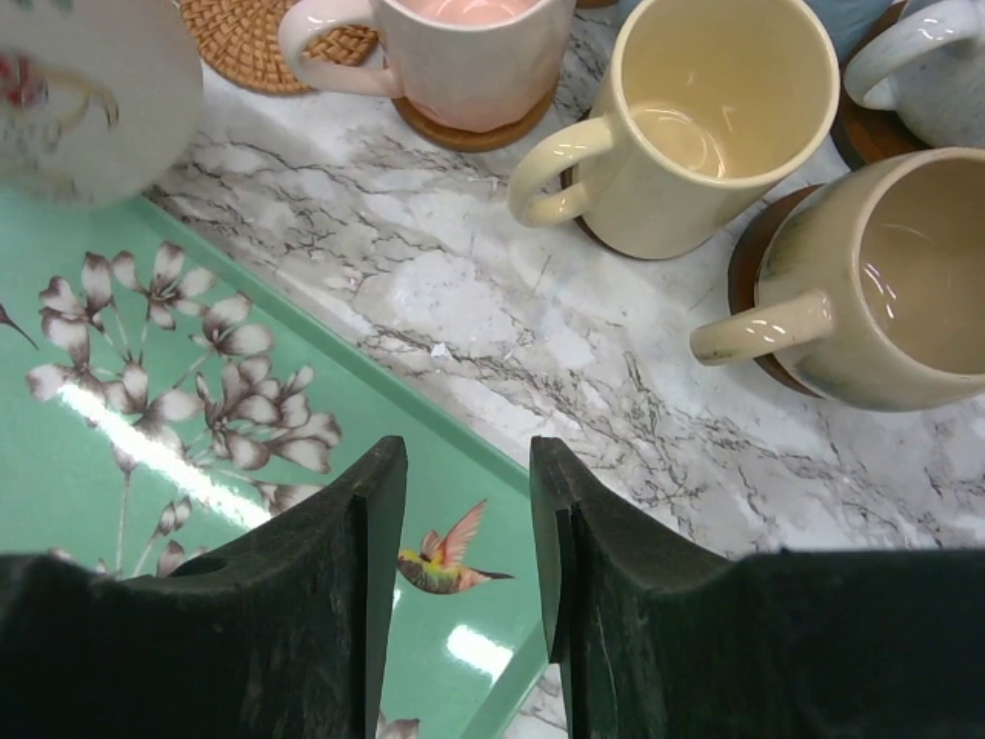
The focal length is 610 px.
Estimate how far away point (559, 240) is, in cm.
30.9
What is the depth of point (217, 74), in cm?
31.1
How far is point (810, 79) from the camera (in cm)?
21.9
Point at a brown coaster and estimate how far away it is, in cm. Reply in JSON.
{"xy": [473, 140], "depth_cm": 30.4}
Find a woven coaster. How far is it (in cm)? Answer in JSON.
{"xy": [247, 39], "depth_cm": 30.8}
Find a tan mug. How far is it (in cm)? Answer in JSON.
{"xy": [908, 277], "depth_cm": 27.6}
